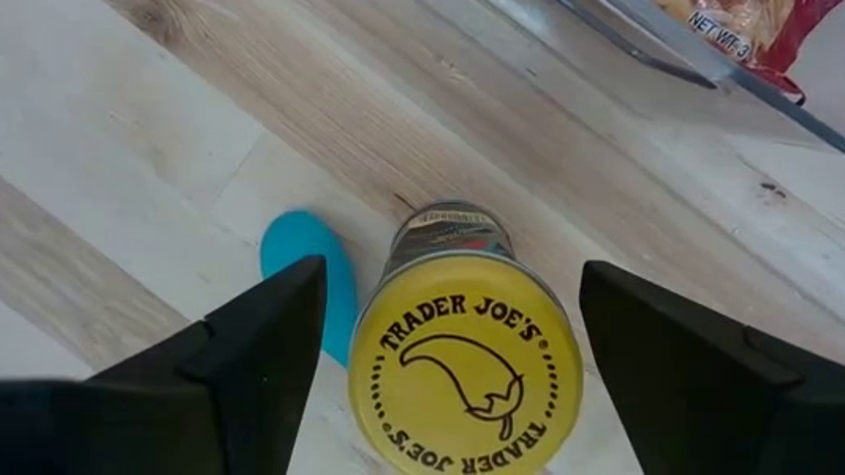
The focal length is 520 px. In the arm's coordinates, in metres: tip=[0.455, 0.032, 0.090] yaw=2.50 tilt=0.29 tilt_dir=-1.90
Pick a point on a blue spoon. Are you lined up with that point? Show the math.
Blue spoon: at (298, 239)
Where the gripper would land: (458, 280)
Offset right in the picture ≈ -0.063 m
Offset up in the picture ≈ -0.009 m (measured parallel to the ground, though from here the point appears above the landing spot)
Picture right, in the arm's axes = (cos(yaw), sin(yaw)) = (cos(2.50), sin(2.50)) = (-0.801, 0.598)
Picture up, in the arm's axes = (-sin(yaw), cos(yaw)) = (-0.598, -0.801)
Move = offset right × picture right + offset up × picture up = -0.063 × (-0.801, 0.598) + (-0.009) × (-0.598, -0.801) = (0.056, -0.030) m
New position = tip + move = (0.455, 0.032) + (0.056, -0.030) = (0.511, 0.002) m
Length of the move = √(0.056² + (-0.030)²) = 0.064 m
Lined up (within 0.02 m)? 0.064 ≥ 0.02, so no
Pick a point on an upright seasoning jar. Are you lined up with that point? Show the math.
Upright seasoning jar: at (466, 353)
Where the gripper would land: (458, 280)
Offset right in the picture ≈ 0.002 m
Offset up in the picture ≈ -0.009 m
Picture right, in the arm's axes = (cos(yaw), sin(yaw)) = (cos(2.50), sin(2.50)) = (-0.801, 0.598)
Picture up, in the arm's axes = (-sin(yaw), cos(yaw)) = (-0.598, -0.801)
Move = offset right × picture right + offset up × picture up = 0.002 × (-0.801, 0.598) + (-0.009) × (-0.598, -0.801) = (0.004, 0.008) m
New position = tip + move = (0.455, 0.032) + (0.004, 0.008) = (0.459, 0.040) m
Length of the move = √(0.004² + 0.008²) = 0.009 m
Lined up (within 0.02 m)? 0.009 < 0.02, so yes
